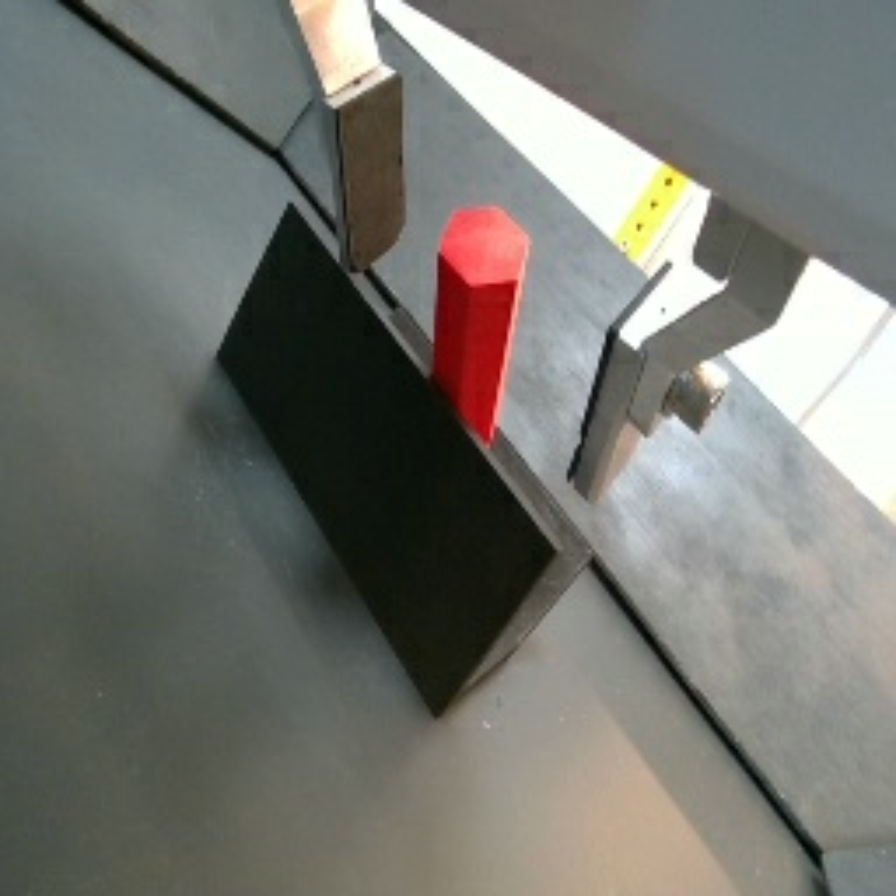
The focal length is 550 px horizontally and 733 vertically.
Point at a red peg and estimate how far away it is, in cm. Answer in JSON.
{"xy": [484, 253], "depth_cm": 17.3}
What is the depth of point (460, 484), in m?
0.147
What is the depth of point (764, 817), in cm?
28.4
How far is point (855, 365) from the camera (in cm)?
45.9
